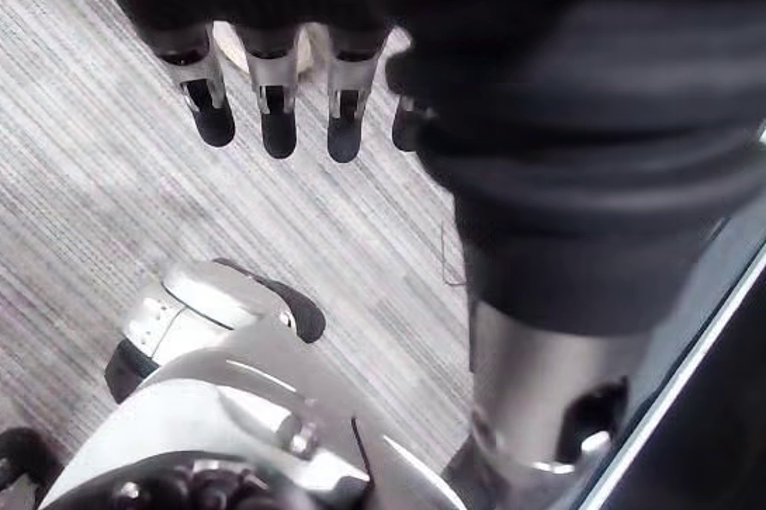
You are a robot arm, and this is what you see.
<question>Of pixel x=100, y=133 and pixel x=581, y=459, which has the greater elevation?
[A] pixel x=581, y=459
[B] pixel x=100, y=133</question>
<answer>[A] pixel x=581, y=459</answer>
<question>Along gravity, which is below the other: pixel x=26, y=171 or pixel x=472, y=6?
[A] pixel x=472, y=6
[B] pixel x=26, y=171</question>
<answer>[B] pixel x=26, y=171</answer>
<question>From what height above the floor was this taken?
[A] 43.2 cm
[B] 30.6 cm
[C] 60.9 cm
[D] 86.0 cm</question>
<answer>[C] 60.9 cm</answer>
